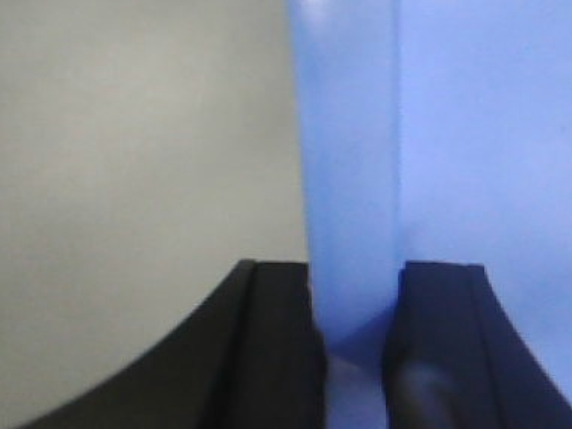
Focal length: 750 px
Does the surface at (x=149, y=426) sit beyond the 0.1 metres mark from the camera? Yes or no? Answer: No
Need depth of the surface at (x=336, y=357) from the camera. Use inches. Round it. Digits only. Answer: 4
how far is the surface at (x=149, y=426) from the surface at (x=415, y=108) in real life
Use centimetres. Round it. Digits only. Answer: 16
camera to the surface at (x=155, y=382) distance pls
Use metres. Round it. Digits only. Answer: 0.08
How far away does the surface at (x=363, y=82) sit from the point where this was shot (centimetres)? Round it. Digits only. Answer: 15
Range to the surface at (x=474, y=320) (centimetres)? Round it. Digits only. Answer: 10
